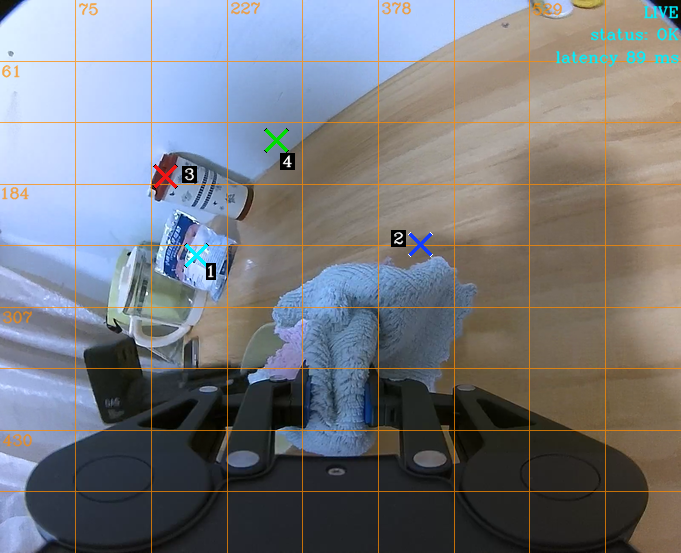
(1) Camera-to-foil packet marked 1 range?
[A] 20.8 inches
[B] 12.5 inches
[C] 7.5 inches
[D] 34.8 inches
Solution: A
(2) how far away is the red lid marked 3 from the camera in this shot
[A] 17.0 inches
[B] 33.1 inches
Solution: A
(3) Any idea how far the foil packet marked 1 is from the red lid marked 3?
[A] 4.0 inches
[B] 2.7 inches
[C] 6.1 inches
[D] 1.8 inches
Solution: C
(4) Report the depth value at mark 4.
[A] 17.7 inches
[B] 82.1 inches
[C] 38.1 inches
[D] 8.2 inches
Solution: A
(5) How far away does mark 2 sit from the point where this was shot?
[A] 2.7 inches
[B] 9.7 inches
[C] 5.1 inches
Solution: B
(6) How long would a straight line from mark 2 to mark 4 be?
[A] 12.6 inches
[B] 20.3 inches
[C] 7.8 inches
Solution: A
